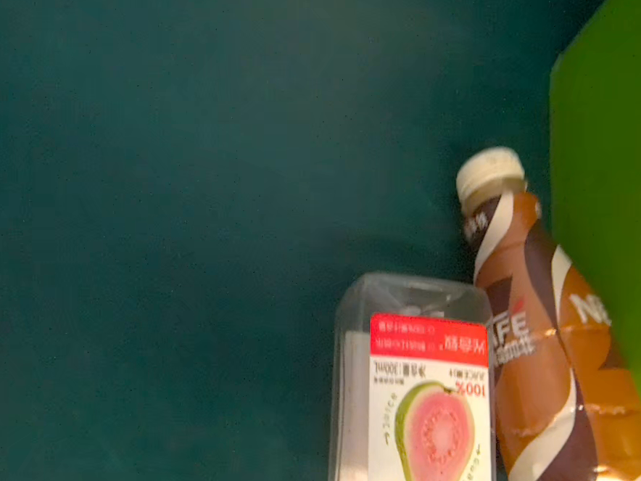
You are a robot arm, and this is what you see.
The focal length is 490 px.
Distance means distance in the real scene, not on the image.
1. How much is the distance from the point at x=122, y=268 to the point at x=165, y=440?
Approximately 8.0 cm.
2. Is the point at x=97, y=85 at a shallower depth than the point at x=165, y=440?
No.
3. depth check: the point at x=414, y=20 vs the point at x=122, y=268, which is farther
The point at x=414, y=20.
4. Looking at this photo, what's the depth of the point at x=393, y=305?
Approximately 21.2 cm.
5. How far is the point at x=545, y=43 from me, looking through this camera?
Approximately 35.7 cm.
